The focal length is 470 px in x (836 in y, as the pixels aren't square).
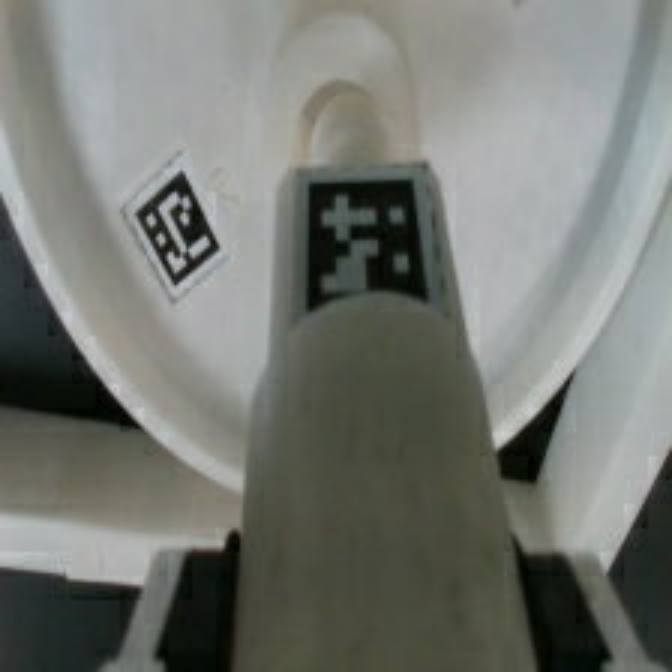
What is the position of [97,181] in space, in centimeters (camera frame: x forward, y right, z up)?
(15.0, -7.7, 2.7)

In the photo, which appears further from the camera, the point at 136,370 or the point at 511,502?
the point at 511,502

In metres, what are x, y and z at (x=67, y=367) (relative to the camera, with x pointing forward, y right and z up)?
(0.188, -0.108, -0.008)

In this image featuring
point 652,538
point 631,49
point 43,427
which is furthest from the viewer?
point 652,538

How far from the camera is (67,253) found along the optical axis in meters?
0.150

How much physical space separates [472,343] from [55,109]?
14.7 centimetres

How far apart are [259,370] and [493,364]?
9.1cm

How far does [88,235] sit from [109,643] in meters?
0.163

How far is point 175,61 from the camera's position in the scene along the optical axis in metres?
0.138

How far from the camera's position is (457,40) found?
5.47 inches

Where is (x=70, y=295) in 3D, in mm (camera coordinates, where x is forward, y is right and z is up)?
(151, -86, 6)

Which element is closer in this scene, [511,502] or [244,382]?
[244,382]

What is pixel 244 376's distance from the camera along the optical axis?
18.1cm

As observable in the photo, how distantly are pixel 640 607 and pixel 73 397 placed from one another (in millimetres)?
290

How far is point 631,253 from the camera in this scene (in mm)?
156

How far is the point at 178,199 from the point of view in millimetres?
154

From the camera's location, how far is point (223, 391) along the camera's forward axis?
0.182 meters

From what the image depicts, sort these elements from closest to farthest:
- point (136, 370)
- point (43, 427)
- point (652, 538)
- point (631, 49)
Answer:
point (631, 49), point (136, 370), point (43, 427), point (652, 538)

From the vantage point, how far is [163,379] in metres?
0.173

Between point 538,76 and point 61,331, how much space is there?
17.5 centimetres

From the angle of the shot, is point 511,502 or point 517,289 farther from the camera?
point 511,502

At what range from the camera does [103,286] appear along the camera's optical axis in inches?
6.22

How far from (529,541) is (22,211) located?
20.1cm
